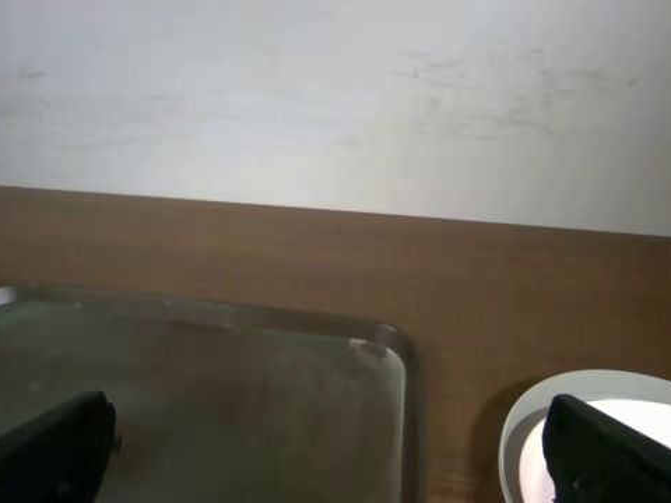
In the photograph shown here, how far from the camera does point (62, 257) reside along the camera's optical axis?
20.03 inches

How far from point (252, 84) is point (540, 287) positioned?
41.5cm

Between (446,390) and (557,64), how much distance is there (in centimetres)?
39.3

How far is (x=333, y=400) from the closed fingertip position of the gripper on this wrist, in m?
0.243

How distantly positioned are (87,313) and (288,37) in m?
0.381

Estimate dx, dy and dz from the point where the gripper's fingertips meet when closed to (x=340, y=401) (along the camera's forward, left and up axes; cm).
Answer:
(23.0, -0.6, -7.3)

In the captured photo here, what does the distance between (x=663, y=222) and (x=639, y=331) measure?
242 millimetres

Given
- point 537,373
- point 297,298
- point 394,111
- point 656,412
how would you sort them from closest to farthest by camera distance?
point 656,412, point 537,373, point 297,298, point 394,111

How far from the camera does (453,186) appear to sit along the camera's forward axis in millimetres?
593

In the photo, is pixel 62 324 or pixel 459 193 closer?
pixel 62 324

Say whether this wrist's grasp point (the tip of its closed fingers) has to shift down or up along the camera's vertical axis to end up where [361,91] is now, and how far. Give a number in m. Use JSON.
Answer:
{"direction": "up", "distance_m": 0.231}

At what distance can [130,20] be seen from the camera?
561 mm

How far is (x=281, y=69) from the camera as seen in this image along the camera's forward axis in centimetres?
55.9

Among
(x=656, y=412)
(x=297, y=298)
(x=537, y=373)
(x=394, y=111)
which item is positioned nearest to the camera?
(x=656, y=412)

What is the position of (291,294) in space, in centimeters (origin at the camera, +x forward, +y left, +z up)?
(44.9, 4.4, -4.2)

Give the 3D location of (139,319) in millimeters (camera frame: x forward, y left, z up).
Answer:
(405, 178, -61)

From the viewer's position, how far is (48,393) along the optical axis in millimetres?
325

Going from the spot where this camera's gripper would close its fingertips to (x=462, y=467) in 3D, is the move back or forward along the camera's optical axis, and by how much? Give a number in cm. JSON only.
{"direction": "forward", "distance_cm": 18.5}

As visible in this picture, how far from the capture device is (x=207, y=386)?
0.335 meters

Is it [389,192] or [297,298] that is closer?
[297,298]

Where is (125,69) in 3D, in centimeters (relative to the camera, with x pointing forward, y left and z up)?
(59.0, 27.9, 24.2)

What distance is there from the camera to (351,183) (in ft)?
2.012

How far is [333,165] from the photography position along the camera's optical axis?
0.606 m

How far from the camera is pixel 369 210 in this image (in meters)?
0.627

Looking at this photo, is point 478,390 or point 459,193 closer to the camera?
point 478,390

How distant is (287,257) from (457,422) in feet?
0.891

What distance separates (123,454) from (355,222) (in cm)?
39.3
